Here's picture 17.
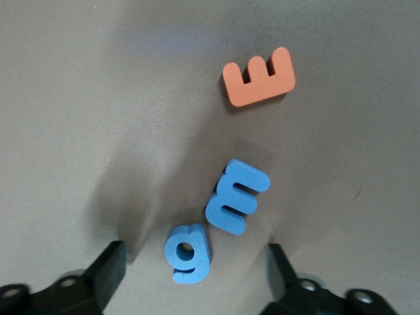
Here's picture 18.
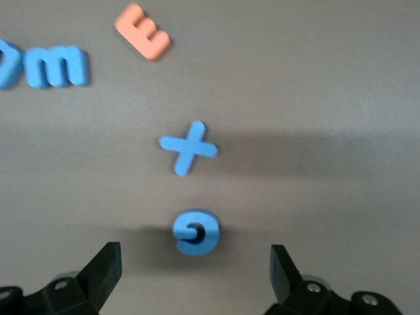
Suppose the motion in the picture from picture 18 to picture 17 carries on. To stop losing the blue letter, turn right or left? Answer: right
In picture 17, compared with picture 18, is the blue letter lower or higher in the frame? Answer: lower
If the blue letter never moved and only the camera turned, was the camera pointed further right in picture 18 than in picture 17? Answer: yes
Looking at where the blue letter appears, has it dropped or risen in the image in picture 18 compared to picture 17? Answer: risen
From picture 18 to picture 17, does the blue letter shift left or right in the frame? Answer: right
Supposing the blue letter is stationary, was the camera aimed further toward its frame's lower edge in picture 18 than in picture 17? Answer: yes
